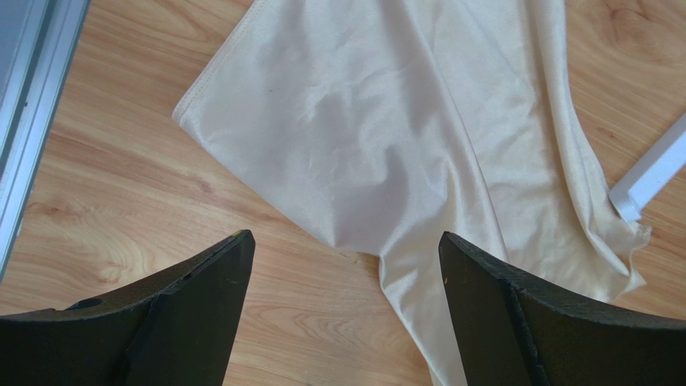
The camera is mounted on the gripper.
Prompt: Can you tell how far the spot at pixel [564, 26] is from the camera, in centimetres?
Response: 33.3 centimetres.

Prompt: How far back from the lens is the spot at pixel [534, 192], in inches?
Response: 13.8 inches.

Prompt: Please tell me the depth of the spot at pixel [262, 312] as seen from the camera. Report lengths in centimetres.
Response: 30.7 centimetres.

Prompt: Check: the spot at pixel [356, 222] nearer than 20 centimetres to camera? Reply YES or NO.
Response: NO.

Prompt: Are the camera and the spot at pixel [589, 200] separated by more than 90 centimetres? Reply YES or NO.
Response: NO.

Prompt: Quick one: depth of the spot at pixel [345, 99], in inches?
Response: 11.7 inches.

